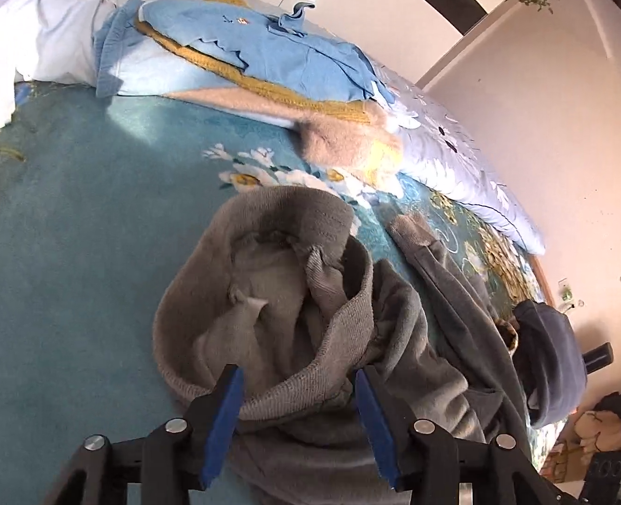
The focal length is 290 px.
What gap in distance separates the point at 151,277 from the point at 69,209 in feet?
0.327

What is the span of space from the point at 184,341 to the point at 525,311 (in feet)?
1.694

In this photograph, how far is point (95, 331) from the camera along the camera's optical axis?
0.143m

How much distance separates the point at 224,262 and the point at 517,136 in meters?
2.848

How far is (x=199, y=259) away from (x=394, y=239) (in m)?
0.269

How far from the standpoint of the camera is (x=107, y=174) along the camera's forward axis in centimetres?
20.7

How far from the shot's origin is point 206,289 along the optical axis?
0.564 feet

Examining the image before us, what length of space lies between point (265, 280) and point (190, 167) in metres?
0.155

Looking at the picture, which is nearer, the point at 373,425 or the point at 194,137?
the point at 373,425

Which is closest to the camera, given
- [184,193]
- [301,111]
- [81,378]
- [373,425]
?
[373,425]

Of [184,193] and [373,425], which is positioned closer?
[373,425]

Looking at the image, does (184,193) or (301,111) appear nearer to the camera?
(184,193)

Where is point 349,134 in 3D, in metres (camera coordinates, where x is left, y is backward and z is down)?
(-0.051, -0.344, -0.152)

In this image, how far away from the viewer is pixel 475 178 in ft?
2.053

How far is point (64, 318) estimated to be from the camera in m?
0.133

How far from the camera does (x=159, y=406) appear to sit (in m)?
0.141

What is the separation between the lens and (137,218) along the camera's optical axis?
204mm

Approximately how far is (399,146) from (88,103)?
0.409 meters

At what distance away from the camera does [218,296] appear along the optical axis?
7.06 inches

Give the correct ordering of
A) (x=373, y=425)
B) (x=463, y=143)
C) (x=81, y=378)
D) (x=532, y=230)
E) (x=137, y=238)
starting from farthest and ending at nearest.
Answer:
(x=463, y=143) > (x=532, y=230) > (x=137, y=238) > (x=81, y=378) > (x=373, y=425)

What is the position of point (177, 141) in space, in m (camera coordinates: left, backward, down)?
(0.141, -0.273, -0.126)

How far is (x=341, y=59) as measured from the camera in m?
0.399

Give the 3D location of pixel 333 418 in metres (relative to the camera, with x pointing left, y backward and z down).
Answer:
(-0.014, -0.143, 0.093)
